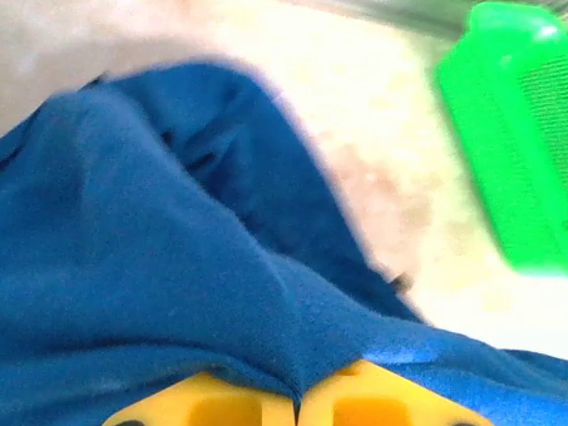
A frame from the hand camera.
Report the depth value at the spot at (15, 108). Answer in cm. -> 36.3 centimetres
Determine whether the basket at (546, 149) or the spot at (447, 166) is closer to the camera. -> the spot at (447, 166)
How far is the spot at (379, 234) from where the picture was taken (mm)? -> 524 millimetres
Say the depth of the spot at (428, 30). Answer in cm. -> 68.4 centimetres
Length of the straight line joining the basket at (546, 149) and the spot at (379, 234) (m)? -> 0.402 metres
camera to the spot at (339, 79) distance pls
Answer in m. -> 0.557 metres
